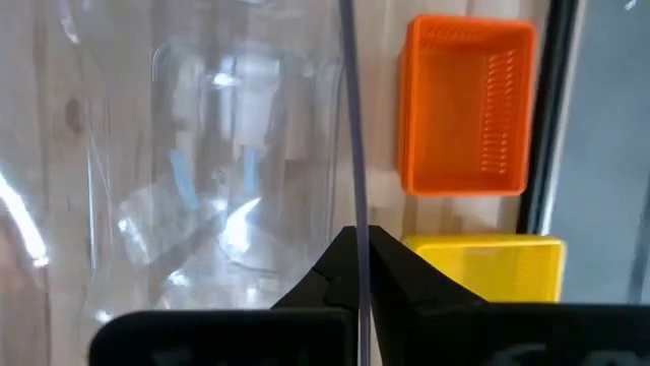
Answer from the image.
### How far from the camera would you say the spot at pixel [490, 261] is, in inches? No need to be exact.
Looks like 15 inches.

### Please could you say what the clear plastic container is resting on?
A wooden surface

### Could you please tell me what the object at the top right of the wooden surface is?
An orange plastic basket

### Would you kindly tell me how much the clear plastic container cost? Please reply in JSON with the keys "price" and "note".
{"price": null, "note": "The price can't be told from the photo."}

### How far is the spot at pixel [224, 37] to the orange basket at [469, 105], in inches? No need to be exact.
Best guess: 10 inches.

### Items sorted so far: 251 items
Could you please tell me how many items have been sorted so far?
251 items

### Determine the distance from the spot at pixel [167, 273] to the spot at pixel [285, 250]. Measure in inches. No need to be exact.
5 inches or so.

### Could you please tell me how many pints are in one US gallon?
8 pints

